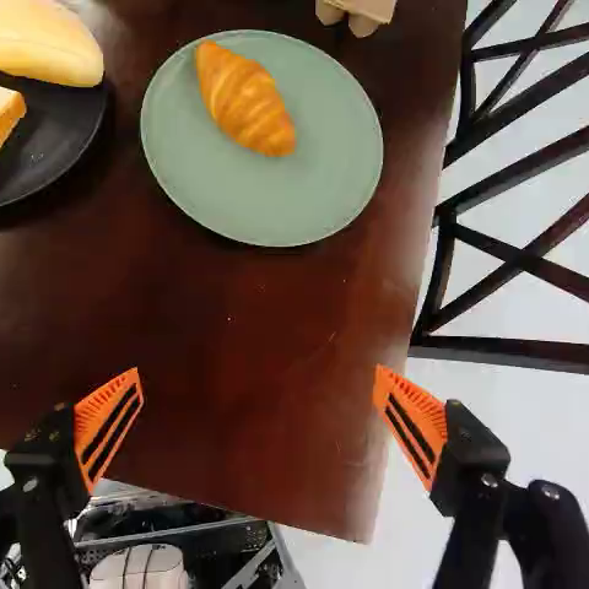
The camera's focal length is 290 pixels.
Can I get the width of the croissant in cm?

7.1

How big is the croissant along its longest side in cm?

12.0

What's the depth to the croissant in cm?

28.3

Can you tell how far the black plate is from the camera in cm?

28.0

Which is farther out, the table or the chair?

chair

